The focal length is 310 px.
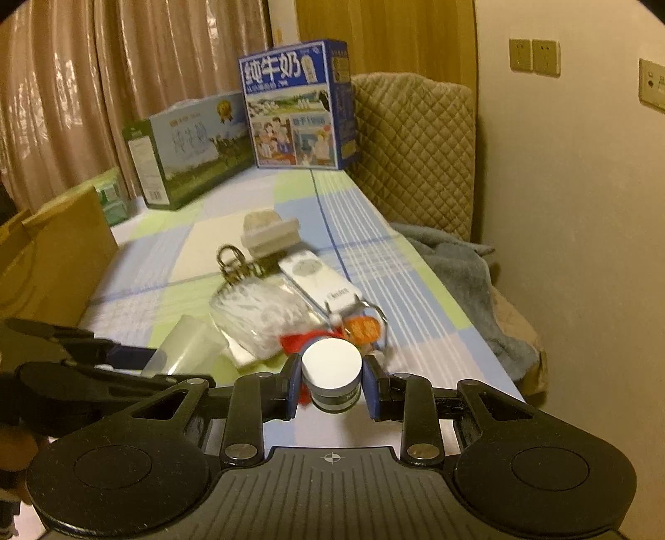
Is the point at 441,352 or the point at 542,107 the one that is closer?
the point at 441,352

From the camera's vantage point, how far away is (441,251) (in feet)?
2.492

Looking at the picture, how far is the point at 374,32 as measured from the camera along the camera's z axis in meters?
0.569

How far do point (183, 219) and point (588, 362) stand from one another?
3.117 feet

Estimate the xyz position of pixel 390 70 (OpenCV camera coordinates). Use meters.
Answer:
(0.145, -0.548, 0.639)

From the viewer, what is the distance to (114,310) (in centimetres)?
33.3

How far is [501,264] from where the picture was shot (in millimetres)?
855

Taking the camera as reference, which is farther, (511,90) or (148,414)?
(511,90)

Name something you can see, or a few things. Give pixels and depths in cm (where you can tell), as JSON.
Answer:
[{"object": "grey cloth", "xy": [457, 266], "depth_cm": 68.3}, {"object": "small white-lidded jar", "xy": [331, 376], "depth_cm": 12.3}, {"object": "cardboard box", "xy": [53, 258]}, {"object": "quilted chair", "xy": [411, 145], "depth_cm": 71.1}]

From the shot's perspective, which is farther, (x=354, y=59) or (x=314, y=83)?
(x=354, y=59)

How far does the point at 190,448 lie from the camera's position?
54mm

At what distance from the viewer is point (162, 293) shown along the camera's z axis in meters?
0.350

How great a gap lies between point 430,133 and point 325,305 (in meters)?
0.639

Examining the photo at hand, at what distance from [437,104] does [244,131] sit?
48.7cm

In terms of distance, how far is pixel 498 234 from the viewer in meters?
0.837

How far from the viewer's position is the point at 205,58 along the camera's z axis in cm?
108.2

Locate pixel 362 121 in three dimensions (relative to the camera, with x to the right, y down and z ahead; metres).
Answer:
(0.071, -0.393, 0.659)

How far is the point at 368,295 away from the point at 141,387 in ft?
0.743
